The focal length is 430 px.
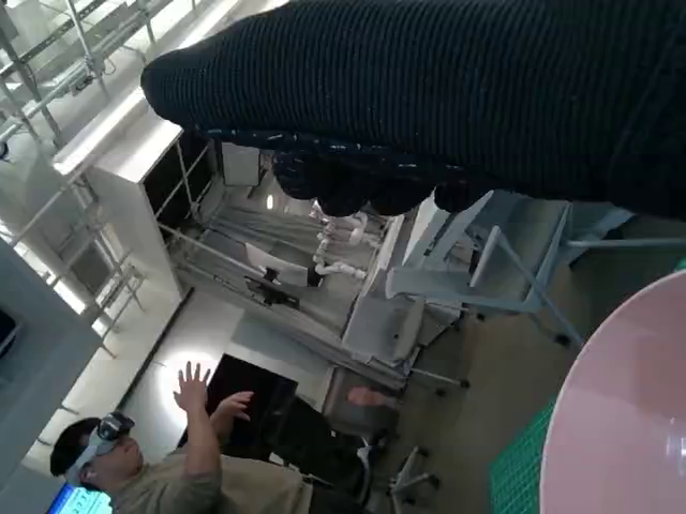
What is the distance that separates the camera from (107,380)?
398.3 centimetres

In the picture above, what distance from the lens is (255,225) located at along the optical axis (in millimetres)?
4496

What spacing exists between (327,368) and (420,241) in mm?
2837

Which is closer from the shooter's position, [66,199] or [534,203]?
[534,203]

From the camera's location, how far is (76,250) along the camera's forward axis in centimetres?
338.3

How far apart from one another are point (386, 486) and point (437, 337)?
1237mm

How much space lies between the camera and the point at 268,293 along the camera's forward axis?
4185 mm

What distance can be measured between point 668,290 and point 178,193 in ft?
14.70

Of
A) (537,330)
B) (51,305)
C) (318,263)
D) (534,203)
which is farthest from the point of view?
(318,263)

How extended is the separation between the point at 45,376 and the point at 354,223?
273.6 cm

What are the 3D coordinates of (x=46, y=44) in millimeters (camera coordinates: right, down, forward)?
(-1749, -1252, 2548)

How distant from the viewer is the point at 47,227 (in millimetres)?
3003

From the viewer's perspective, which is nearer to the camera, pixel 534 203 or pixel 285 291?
pixel 534 203

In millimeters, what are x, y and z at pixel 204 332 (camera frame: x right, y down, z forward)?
(-1373, 770, 4297)

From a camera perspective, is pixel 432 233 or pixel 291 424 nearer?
pixel 432 233

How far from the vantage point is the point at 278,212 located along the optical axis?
14.861 ft

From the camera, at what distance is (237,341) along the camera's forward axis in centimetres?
429.0

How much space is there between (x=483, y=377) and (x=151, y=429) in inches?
119.83

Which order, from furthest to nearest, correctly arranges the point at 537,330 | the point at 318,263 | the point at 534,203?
the point at 318,263
the point at 537,330
the point at 534,203

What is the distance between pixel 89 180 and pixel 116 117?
65.7 centimetres

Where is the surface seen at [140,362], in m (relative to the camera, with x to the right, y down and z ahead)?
(-1.908, 1.018, 4.080)

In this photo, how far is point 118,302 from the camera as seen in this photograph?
13.835ft

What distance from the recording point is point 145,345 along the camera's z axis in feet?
13.62
